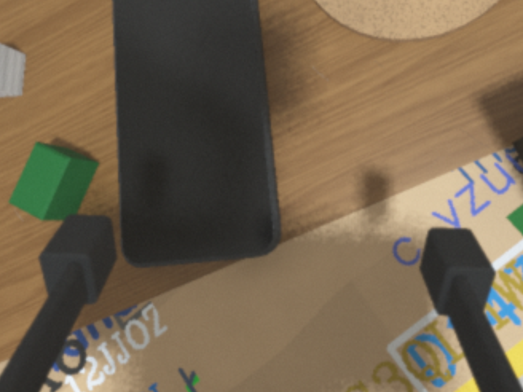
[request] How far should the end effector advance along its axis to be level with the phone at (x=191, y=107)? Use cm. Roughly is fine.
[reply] 10 cm.
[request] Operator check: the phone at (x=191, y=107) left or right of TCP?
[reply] Left.
